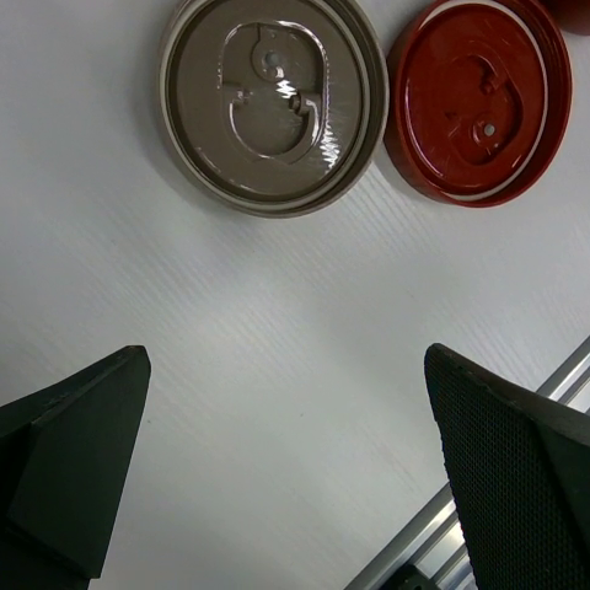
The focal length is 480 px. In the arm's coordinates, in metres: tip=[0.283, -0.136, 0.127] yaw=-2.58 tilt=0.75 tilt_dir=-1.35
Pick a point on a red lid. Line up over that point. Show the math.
Red lid: at (478, 66)
Going straight down, the gripper lands at: (222, 297)
Gap right in the image: about 0.147 m
Gap up in the image: about 0.125 m
Image right, in the arm's axes = (cos(yaw), sin(yaw)) = (cos(-2.58), sin(-2.58)) = (-0.846, -0.533)
Image up, in the arm's axes = (-sin(yaw), cos(yaw)) = (0.533, -0.846)
Move = gap right * image right + gap up * image up = 0.147 * (-0.846, -0.533) + 0.125 * (0.533, -0.846) = (-0.058, -0.184) m
New position = tip + move = (0.283, -0.136) + (-0.058, -0.184) = (0.225, -0.320) m
Length of the move = sqrt((-0.058)^2 + (-0.184)^2) = 0.193 m
Lined up before moving (within 0.02 m)? 0.193 >= 0.02, so no
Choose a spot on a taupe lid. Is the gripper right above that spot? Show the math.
Taupe lid: at (274, 89)
Going straight down, the gripper lands at: (222, 297)
Gap right in the image: about 0.027 m
Gap up in the image: about 0.105 m
Image right, in the arm's axes = (cos(yaw), sin(yaw)) = (cos(-2.58), sin(-2.58)) = (-0.846, -0.533)
Image up, in the arm's axes = (-sin(yaw), cos(yaw)) = (0.533, -0.846)
Move = gap right * image right + gap up * image up = 0.027 * (-0.846, -0.533) + 0.105 * (0.533, -0.846) = (0.033, -0.103) m
New position = tip + move = (0.283, -0.136) + (0.033, -0.103) = (0.316, -0.239) m
Length of the move = sqrt(0.033^2 + (-0.103)^2) = 0.108 m
Lined up (within 0.02 m)? 0.108 >= 0.02, so no
